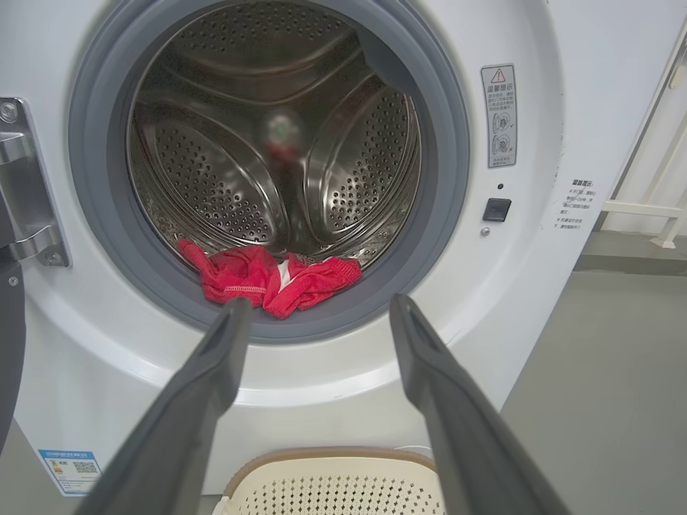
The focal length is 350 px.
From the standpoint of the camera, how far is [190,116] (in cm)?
59.8

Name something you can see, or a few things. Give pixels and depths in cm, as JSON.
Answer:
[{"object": "clothes", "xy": [272, 280], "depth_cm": 40.4}, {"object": "steel drum", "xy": [269, 143], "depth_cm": 63.0}]

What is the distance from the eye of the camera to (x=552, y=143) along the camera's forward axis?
1.008 ft

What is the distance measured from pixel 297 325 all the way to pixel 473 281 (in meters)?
0.195

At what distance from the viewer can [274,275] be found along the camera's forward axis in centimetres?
41.1

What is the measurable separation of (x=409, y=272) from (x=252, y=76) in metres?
0.431

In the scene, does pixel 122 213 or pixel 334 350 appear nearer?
pixel 122 213

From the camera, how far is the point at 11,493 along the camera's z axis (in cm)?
44.8

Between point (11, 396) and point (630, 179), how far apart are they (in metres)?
1.936

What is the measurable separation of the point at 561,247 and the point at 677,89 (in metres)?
1.513

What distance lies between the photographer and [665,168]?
1.405 meters

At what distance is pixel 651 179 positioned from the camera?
4.842 feet

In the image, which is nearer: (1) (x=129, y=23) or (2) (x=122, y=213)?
(1) (x=129, y=23)

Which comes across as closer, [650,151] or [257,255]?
[257,255]

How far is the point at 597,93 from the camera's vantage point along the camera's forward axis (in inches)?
11.30

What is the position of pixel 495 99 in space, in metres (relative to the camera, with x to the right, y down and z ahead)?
(0.124, -0.129, 0.297)

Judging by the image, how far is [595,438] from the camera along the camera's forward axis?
27.29 inches

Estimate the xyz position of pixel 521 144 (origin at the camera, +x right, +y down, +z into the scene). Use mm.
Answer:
(155, -99, 317)
